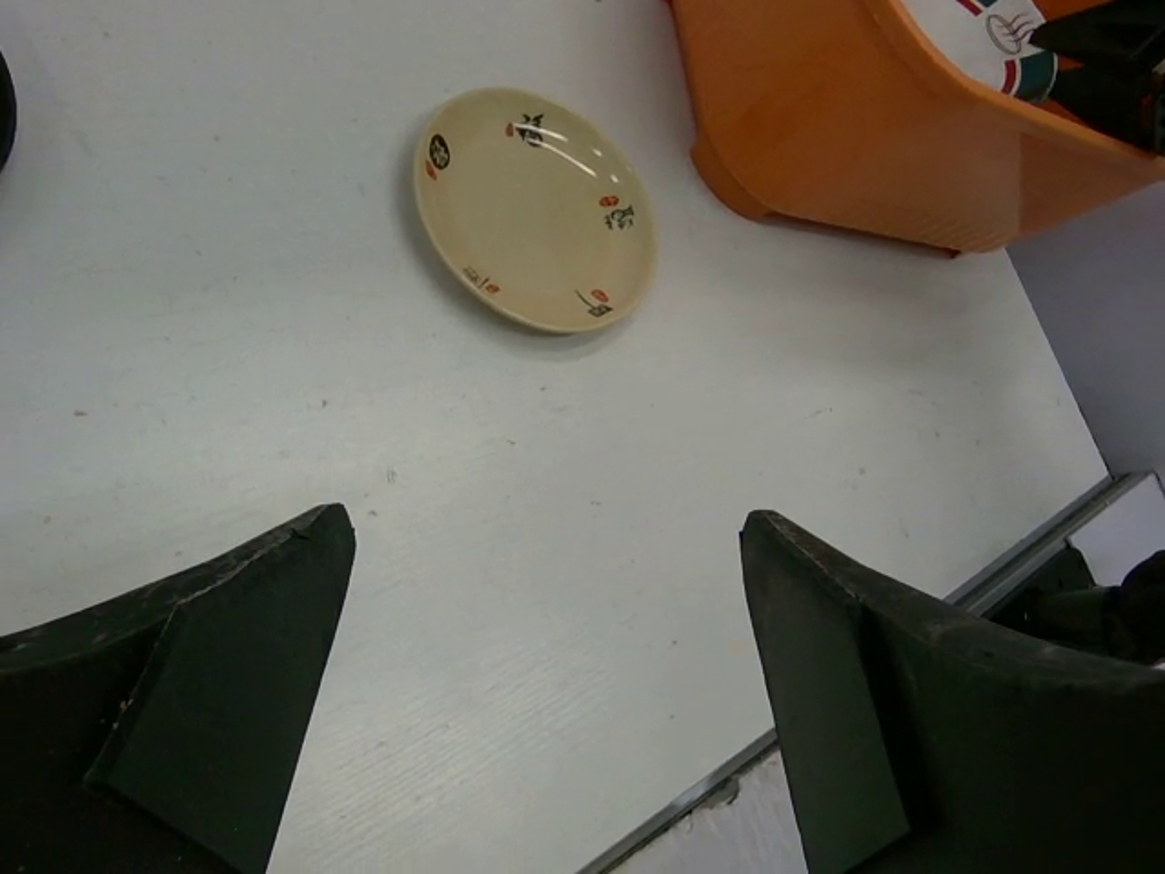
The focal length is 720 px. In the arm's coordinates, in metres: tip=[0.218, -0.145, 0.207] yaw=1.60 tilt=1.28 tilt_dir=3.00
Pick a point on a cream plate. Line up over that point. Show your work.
Cream plate: at (534, 210)
Going straight down, the gripper lands at: (336, 616)
Error right in the picture ≈ 0.082 m
Error up in the picture ≈ 0.233 m
Picture right, in the arm's axes = (cos(yaw), sin(yaw)) = (cos(1.60), sin(1.60)) = (-0.029, 1.000)
Picture up, in the arm's axes = (-sin(yaw), cos(yaw)) = (-1.000, -0.029)
Move = error right · picture right + error up · picture up = 0.082 · (-0.029, 1.000) + 0.233 · (-1.000, -0.029) = (-0.235, 0.075) m
Goal = tip + move = (0.218, -0.145) + (-0.235, 0.075) = (-0.017, -0.070) m
Length of the move = √((-0.235)² + 0.075²) = 0.247 m
Lined up before the move (within 0.02 m)? 0.247 ≥ 0.02, so no
